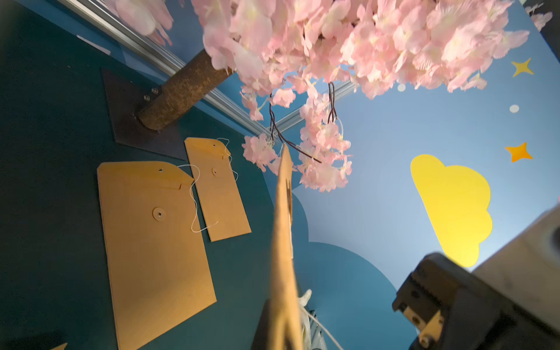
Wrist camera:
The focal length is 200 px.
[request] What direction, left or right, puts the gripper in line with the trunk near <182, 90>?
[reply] Left.
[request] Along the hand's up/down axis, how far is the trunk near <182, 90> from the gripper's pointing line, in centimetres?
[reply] 7.9 cm up.
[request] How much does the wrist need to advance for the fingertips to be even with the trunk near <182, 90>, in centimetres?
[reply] 30.3 cm.
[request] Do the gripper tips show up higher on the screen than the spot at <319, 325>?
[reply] Yes.
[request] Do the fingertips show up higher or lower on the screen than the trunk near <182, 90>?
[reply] Lower.
